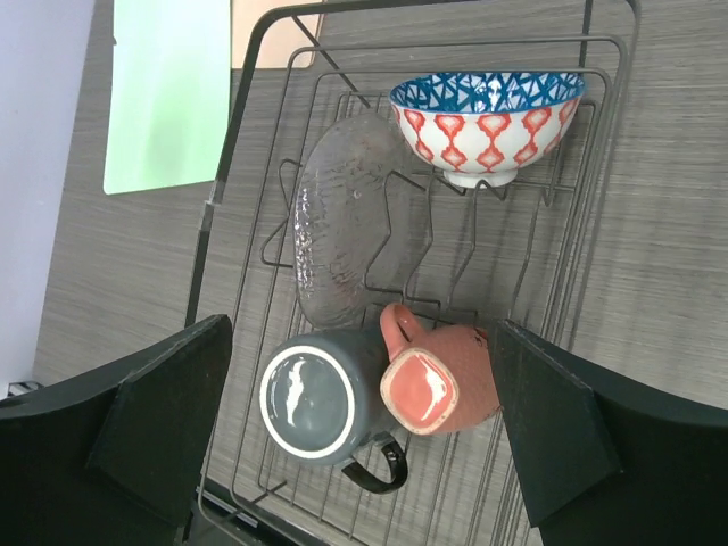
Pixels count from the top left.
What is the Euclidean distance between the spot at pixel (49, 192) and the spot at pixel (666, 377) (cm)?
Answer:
roughly 76.4 cm
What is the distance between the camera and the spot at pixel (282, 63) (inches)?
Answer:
roughly 17.7 in
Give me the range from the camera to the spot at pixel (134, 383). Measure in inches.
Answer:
roughly 3.4 in
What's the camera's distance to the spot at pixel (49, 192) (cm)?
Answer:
roughly 63.8 cm
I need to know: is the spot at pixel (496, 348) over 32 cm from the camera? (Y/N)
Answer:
N
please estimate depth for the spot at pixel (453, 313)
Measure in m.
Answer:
roughly 0.351 m
